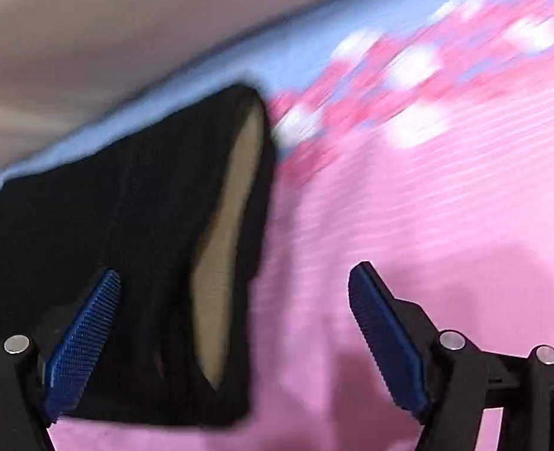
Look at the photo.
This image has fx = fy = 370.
From the viewpoint of this photo, the surface at (432, 167) is 164 mm away.
Of the surface at (169, 6) and the surface at (29, 145), nearest the camera position is the surface at (169, 6).
The range from the camera to the surface at (528, 18) is 184 mm.
The surface at (317, 153) has a depth from the camera of 205 mm.
The camera sees the surface at (410, 32) at a depth of 230 mm.
